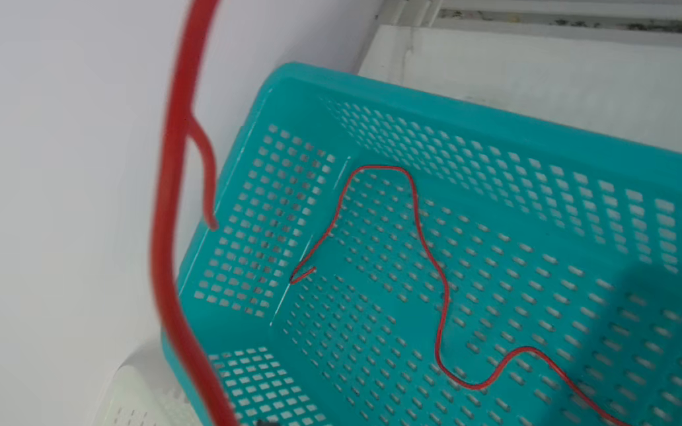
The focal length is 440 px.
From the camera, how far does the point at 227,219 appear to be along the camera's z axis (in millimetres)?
389

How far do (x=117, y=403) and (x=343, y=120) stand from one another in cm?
33.9

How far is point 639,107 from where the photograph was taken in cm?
31.2

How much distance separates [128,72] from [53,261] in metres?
0.161

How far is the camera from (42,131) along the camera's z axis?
0.964 feet

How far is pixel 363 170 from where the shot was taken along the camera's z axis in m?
0.419

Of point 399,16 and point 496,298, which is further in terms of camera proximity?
point 399,16

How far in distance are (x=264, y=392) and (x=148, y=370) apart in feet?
0.430

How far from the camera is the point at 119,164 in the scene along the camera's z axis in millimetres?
345

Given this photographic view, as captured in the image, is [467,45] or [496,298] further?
[467,45]

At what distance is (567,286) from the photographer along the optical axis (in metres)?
0.311

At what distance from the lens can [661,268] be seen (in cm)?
27.3

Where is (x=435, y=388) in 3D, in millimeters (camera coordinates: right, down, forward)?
(61, 115, 341)

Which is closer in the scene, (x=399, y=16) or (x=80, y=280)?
(x=80, y=280)

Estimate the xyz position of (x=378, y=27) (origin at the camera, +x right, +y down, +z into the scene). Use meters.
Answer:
(0.033, -0.173, 0.453)

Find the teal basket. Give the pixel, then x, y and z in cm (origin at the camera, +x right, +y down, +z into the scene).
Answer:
(580, 139), at (10.2, -3.1, 22.3)

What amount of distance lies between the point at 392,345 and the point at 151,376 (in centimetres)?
22.5

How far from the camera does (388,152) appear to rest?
1.250 feet
